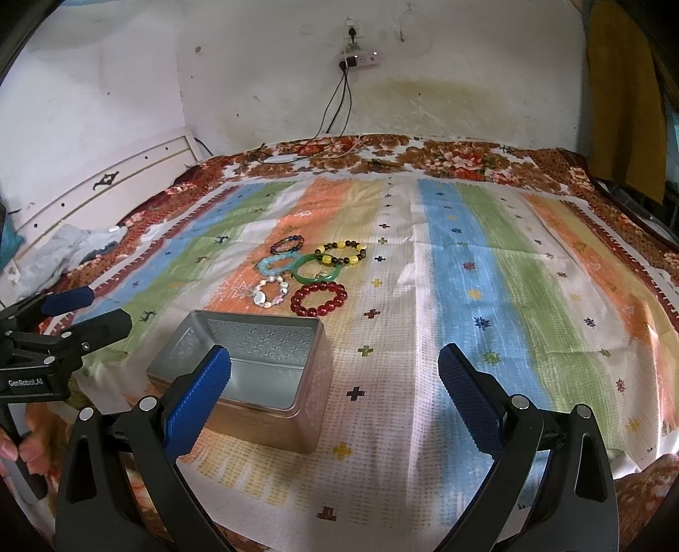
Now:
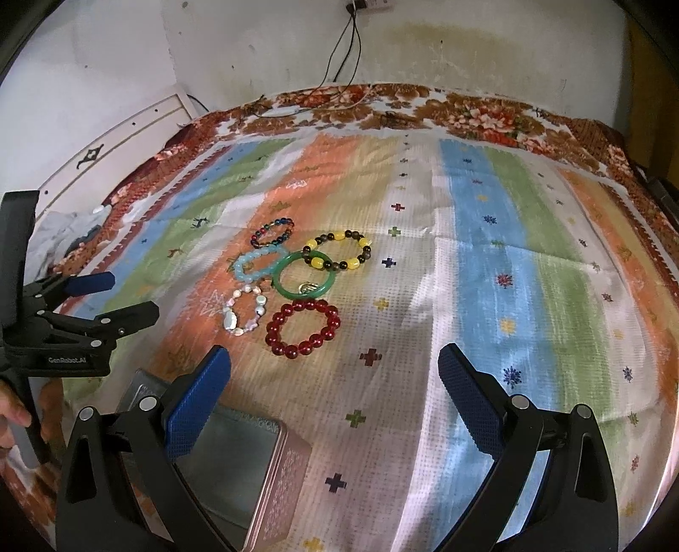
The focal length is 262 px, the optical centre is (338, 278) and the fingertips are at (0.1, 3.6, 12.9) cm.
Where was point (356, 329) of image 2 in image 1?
[359, 299]
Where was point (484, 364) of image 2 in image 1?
[459, 315]
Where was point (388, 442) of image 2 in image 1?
[392, 360]
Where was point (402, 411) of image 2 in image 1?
[400, 341]
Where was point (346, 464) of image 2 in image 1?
[362, 380]
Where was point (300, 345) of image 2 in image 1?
[318, 308]
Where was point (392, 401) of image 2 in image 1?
[392, 336]
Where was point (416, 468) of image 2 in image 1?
[417, 377]
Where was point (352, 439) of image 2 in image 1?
[364, 363]
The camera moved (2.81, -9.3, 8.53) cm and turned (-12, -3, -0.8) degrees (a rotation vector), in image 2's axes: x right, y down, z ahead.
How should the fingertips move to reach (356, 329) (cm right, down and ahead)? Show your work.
Same point in image 1: (359, 299)
Lens distortion: small
Corrected for the turn = (359, 299) rotated by (12, 3, 0.8) degrees = (373, 244)
Disparity in y = 244 − 329 = -85 px
Pixels from centre = 244 − 278 = -34 px
Depth = (focal length × move down − pixels from centre × move ahead) ÷ disparity = (262 × (-9.3) − (-34) × 8.53) ÷ (-85) = (-2436.6 − (-290.02)) ÷ (-85) = -2146.58 ÷ (-85) = 25.3 cm
Right of the camera ≈ 1.7 cm
Down from the camera ≈ 5.1 cm
Offset = (right, down, depth) − fingertips = (1.7, 5.1, 25.3) − (0.1, 3.6, 12.9) = (1.6, 1.5, 12.4) cm
Would closing now pinch that exact spot? no
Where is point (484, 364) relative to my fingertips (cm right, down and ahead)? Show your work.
Same point in image 1: (459, 315)
Lens distortion: too large to triangulate
Depth ≈ 20.1 cm
Right of the camera ≈ 13.2 cm
Down from the camera ≈ 7.9 cm
Offset = (right, down, depth) − fingertips = (13.2, 7.9, 20.1) − (0.1, 3.6, 12.9) = (13.1, 4.3, 7.2) cm
Would closing now pinch that exact spot? no
